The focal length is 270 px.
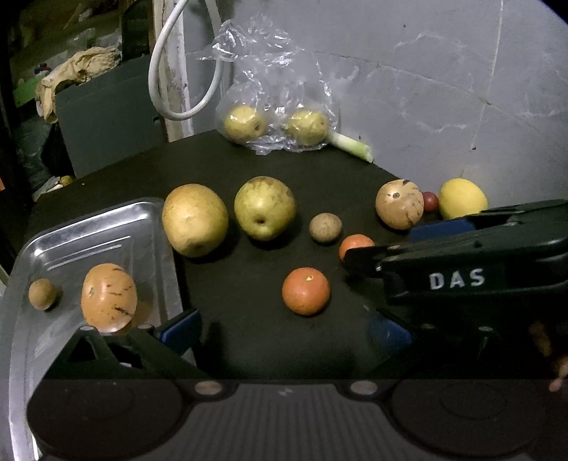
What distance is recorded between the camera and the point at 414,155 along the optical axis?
12.00 inches

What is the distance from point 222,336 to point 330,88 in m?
0.364

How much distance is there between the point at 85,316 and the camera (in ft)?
0.456

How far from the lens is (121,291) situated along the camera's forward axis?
0.490 feet

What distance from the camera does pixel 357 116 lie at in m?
0.354

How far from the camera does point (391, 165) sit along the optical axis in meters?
0.342

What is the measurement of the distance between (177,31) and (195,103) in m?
0.214

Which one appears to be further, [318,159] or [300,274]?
[318,159]

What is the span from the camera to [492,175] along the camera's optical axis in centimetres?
22.4

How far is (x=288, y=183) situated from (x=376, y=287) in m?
0.163

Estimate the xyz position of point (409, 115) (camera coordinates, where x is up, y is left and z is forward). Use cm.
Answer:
(14.7, -15.6, 28.5)

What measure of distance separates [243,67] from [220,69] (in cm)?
26.5

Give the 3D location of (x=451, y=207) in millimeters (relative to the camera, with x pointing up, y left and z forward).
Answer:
(27, -175, 238)

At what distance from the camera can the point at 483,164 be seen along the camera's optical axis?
0.229m

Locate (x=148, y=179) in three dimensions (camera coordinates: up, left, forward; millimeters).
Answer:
(69, 180, 317)

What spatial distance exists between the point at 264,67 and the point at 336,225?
246 mm

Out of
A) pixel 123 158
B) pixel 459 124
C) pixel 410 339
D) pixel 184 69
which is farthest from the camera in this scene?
pixel 123 158

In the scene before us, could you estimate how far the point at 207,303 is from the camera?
0.609 feet

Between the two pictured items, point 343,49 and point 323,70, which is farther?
point 323,70

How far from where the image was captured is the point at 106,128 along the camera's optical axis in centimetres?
80.0

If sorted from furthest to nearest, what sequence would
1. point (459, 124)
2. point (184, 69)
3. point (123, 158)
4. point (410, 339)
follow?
point (123, 158) > point (184, 69) > point (459, 124) > point (410, 339)

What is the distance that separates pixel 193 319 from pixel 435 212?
0.282 meters

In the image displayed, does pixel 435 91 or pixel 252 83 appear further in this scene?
pixel 252 83
